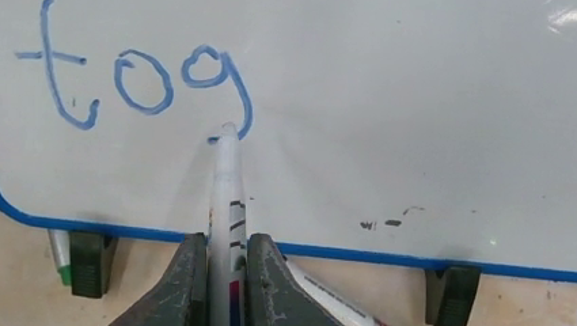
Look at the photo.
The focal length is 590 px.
Need the farther of the spot at pixel (226,88) and the spot at pixel (508,275) from the camera.
the spot at pixel (508,275)

Between the spot at pixel (508,275) and the spot at pixel (101,55), what's the distance?
approx. 18.3 cm

distance camera the spot at pixel (101,55)
approx. 20.3 cm

How far from the camera would you say the spot at pixel (395,204) is?
approx. 23.2 cm

If I'm looking through this camera, how far away is the spot at pixel (8,296)?
approx. 25.3 cm

I want to know how far the spot at pixel (421,91) is from the camera.
approx. 20.6 cm

